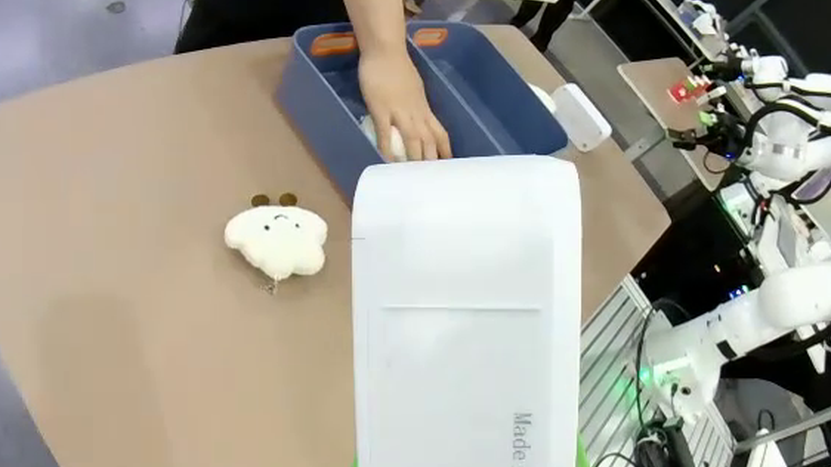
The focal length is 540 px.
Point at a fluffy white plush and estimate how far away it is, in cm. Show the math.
Location: (274, 235)
Edge pixels: (248, 209), (320, 270)
Apparent size = √((320 − 248)² + (270 − 209)²) = 94 px
True size ≈ 9.4 cm
Depth = focal length × true size ÷ apparent size = 540 × 9.4 ÷ 94 = 54.0 cm
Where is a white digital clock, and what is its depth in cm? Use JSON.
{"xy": [466, 371], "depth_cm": 10.0}
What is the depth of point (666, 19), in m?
4.129
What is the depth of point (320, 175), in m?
0.613
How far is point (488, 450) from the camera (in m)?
0.101
